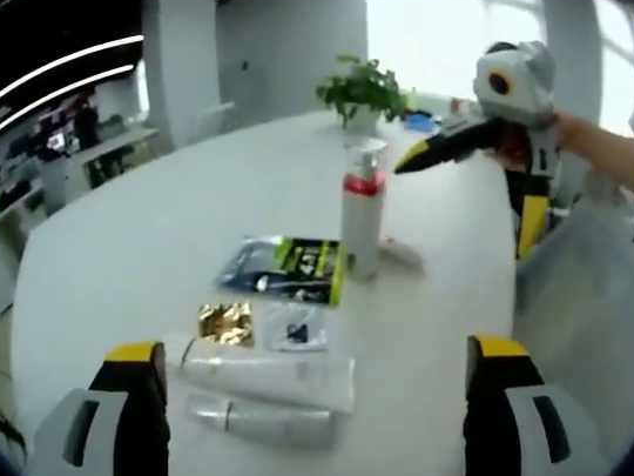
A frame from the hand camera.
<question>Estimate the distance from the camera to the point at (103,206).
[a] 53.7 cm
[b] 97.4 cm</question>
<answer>a</answer>
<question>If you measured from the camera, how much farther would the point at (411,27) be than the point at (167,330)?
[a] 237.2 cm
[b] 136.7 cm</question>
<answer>b</answer>
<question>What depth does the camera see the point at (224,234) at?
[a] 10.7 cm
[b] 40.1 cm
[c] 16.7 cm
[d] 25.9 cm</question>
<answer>b</answer>
